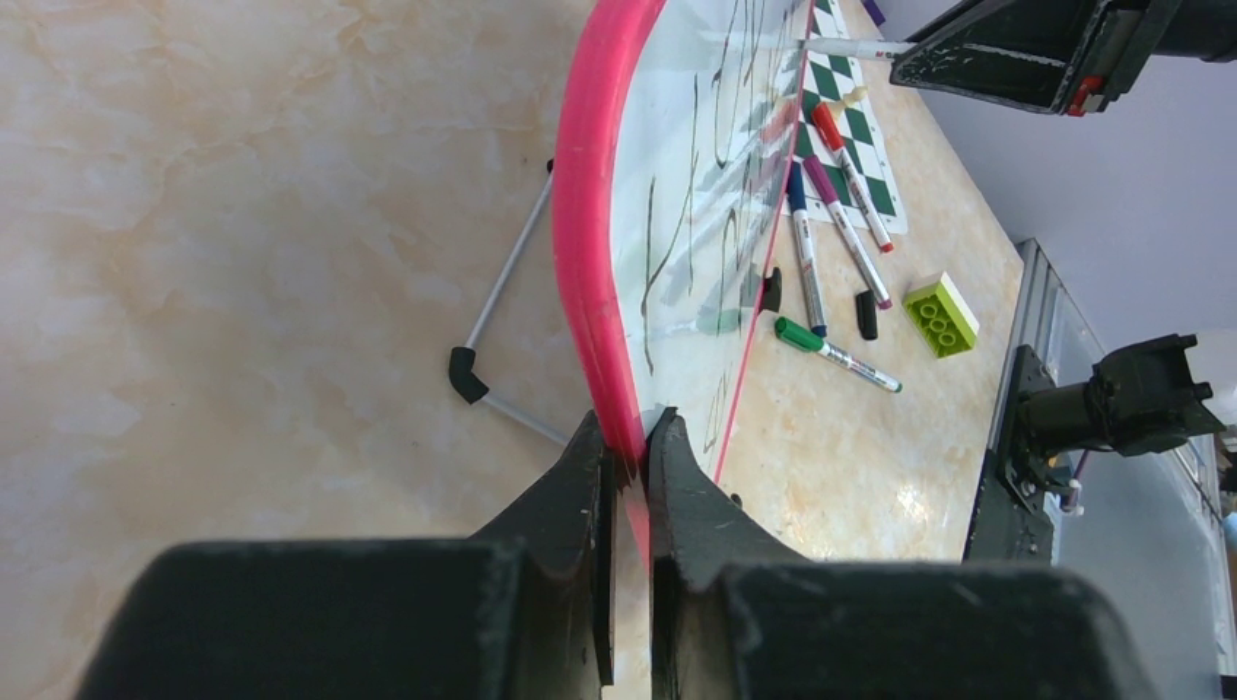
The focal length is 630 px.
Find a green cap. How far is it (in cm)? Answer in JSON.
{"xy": [797, 336], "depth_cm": 43.4}
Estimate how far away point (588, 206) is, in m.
0.084
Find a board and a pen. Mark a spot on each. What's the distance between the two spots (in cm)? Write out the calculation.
Board: pixel (835, 73), depth: about 60.4 cm
Pen: pixel (817, 175), depth: about 51.5 cm
Difference across the image: about 13.2 cm
Depth difference = 60.4 - 51.5 = 8.9 cm
Total distance = sqrt(difference across the image^2 + depth difference^2) = sqrt(13.2^2 + 8.9^2) = 15.9 cm
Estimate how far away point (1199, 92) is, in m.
0.654
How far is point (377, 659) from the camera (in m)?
0.031
